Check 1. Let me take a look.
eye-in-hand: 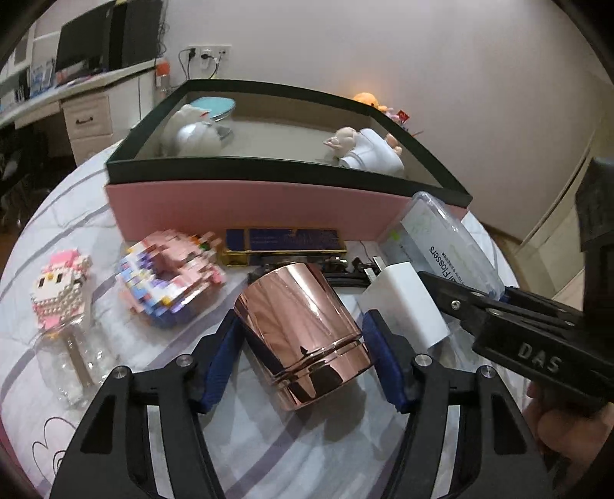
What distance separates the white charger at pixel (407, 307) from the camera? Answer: Somewhere near 10.9 centimetres.
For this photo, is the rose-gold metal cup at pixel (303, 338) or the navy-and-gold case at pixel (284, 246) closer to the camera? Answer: The rose-gold metal cup sits closer.
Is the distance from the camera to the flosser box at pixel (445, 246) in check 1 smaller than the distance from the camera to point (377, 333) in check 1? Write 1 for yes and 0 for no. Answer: 0
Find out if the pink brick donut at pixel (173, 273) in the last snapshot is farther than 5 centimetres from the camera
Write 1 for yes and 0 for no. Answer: 1
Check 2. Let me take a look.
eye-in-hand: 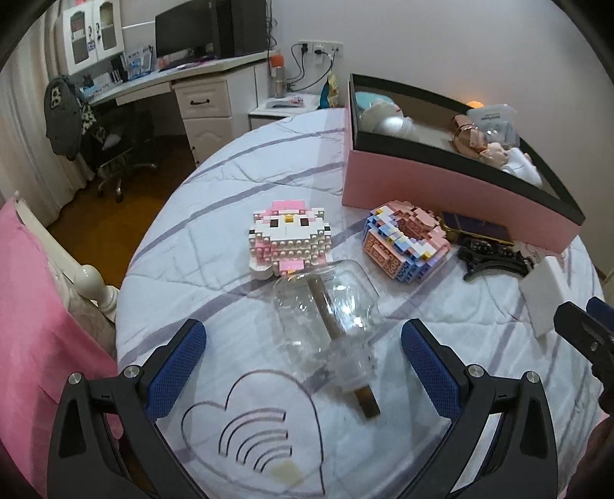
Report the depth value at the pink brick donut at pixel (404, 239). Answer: Maybe 12.2 centimetres.
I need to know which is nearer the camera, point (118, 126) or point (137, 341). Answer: Looks like point (137, 341).
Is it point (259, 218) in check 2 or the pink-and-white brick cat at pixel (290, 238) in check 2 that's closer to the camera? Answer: I'd say the pink-and-white brick cat at pixel (290, 238) in check 2.
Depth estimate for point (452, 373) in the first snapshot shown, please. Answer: Somewhere near 6.5 centimetres.
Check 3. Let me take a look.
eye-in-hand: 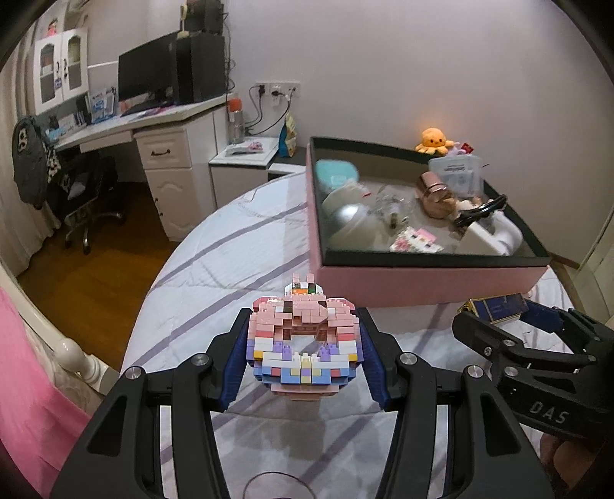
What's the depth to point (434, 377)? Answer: 6.2 centimetres from the camera.
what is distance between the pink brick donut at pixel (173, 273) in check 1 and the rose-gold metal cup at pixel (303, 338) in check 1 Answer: I'd say 7.3 centimetres.
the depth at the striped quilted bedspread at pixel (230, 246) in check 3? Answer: Looks like 22.0 centimetres.
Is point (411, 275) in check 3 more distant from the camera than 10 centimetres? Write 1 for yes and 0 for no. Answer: 1
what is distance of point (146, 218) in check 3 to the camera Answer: Estimated at 139.6 centimetres.
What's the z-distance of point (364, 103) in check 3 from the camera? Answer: Roughly 106.7 centimetres from the viewpoint.
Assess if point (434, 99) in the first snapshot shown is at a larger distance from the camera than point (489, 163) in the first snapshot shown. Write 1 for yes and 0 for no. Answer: 0
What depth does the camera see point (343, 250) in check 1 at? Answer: The camera is 15.5 centimetres from point (343, 250) in check 1.
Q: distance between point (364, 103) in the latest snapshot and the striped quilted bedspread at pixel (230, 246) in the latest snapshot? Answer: Close to 123.9 centimetres.
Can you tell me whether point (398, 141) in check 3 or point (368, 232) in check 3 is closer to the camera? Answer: I'd say point (368, 232) in check 3.
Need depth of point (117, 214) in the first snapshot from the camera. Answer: I'd say 11.1 centimetres.
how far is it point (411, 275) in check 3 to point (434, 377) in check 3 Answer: ~10.4 centimetres
